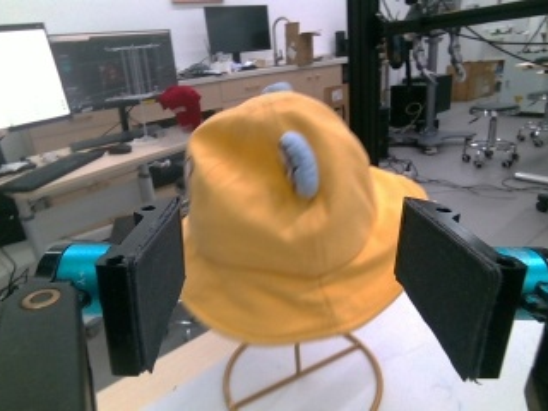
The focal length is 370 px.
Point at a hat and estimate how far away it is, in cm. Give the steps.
Position in the image: (293, 218)
Edges: (297, 342), (309, 99)
Span in the image = √((309 - 297)² + (342 - 99)²) = 243 px
Physical span ≈ 15.7 cm
Depth = focal length · physical span / span in the image = 370 · 15.7 / 243 = 23.9 cm
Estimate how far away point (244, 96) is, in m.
2.858
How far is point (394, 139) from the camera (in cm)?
352.7
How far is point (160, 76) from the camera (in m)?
1.744
